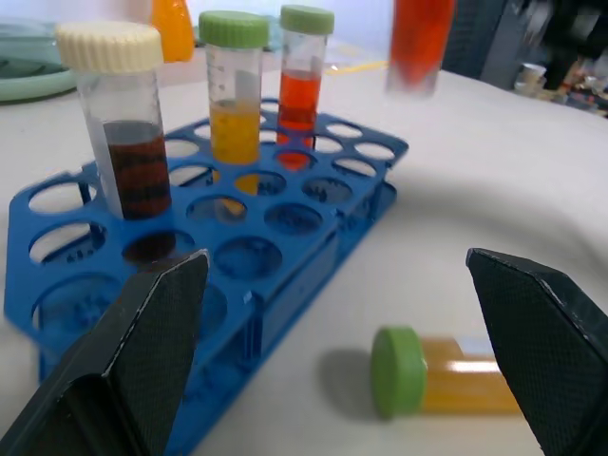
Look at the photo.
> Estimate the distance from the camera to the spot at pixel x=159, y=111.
Depth: 6.4 in.
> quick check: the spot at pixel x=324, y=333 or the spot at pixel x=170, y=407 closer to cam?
The spot at pixel x=170, y=407 is closer.
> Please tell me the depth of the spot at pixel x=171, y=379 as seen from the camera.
That's 2.9 in.
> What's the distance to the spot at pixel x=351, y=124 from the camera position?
Close to 11.6 in.
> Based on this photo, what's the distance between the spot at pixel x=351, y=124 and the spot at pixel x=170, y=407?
That's roughly 10.2 in.
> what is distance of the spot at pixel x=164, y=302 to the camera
It's about 2.9 in away.
